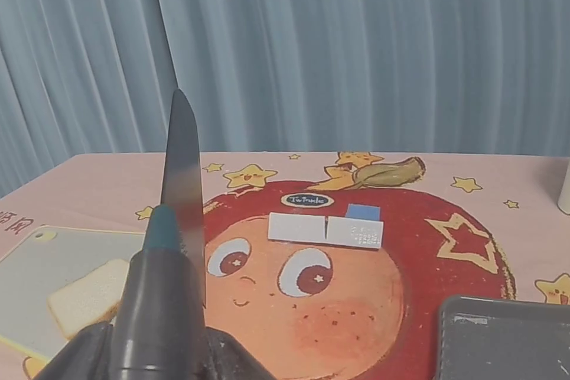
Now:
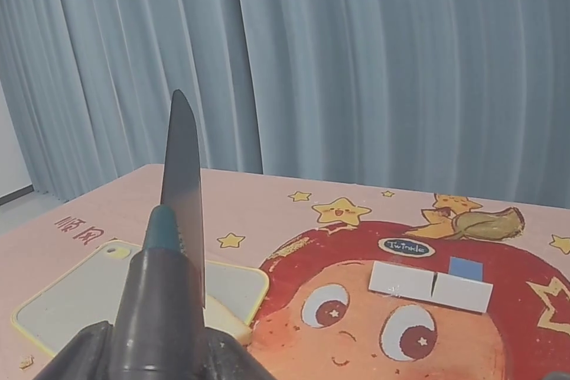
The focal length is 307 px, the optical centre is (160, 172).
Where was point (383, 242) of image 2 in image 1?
[286, 198]
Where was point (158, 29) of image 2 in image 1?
[81, 23]
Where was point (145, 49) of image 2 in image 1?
[70, 44]
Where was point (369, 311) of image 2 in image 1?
[268, 257]
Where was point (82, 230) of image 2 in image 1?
[13, 221]
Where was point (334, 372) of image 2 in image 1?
[235, 311]
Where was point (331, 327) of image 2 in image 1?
[233, 274]
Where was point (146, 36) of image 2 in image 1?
[70, 31]
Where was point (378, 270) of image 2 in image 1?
[277, 221]
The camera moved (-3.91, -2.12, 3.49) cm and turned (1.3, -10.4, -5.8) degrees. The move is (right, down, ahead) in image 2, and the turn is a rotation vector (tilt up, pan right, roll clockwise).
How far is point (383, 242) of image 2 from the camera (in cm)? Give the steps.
Match in image 1: (286, 198)
Lens distortion: too large to triangulate
Depth ~ 30.9 cm
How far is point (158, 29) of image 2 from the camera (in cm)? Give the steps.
Match in image 1: (81, 23)
Lens distortion: too large to triangulate
Depth ~ 126.6 cm
